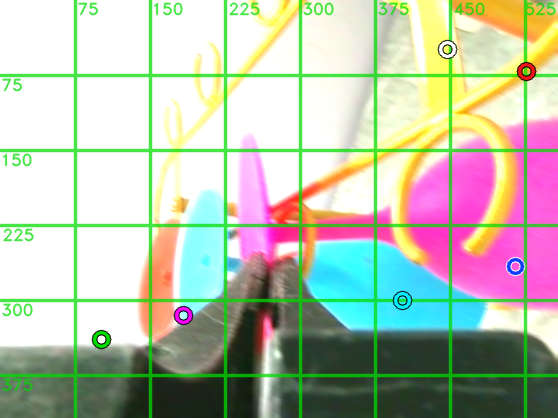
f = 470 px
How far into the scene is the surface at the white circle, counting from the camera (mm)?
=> 111 mm.
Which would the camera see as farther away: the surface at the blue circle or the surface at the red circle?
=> The surface at the blue circle.
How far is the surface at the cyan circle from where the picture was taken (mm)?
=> 249 mm.
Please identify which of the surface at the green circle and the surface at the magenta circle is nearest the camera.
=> The surface at the magenta circle.
